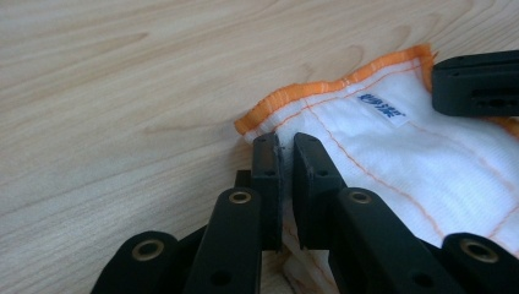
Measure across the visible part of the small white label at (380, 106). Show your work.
Actual span ≈ 2.4 cm
Opposite edges: (364, 94), (404, 123)
Span in the image = √((404 - 364)² + (123 - 94)²) = 49 px
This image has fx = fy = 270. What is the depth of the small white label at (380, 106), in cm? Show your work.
Distance from the camera = focal length × actual span / span in the image = 270 × 2.4 / 49 = 13.2 cm
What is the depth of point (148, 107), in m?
0.129
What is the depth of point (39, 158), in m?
0.111
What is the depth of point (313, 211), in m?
0.076
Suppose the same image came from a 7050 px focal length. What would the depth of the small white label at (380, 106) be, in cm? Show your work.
Distance from the camera = focal length × actual span / span in the image = 7050 × 2.4 / 49 = 345.3 cm
